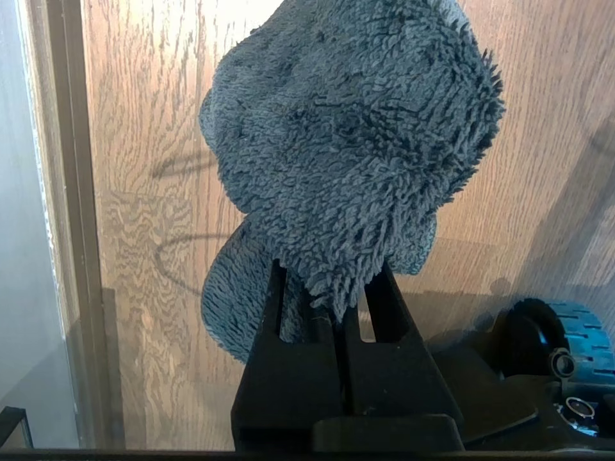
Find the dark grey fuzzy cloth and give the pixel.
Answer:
(351, 147)

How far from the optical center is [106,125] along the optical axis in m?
0.47

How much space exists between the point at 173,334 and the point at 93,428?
0.21 metres

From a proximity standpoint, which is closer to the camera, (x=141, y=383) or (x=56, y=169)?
(x=56, y=169)

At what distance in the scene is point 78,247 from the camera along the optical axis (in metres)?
0.48

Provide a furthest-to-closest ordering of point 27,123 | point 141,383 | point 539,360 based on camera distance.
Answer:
1. point 141,383
2. point 539,360
3. point 27,123

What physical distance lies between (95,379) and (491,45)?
0.67 meters

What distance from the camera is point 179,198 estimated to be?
1.668 feet

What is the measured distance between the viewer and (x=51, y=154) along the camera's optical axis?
40.8 cm

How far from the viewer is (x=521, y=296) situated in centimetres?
58.5

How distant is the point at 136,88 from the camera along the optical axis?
1.471 ft

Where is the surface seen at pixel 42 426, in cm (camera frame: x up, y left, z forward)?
(-23.6, 32.0, 48.0)

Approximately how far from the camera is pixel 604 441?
1.180 ft

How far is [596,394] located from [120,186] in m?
0.55

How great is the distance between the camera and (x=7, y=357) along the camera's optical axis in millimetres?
394

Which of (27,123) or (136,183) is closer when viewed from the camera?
(27,123)

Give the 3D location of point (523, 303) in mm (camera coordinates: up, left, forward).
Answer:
(-95, -281, 553)

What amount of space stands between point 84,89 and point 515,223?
1.749ft
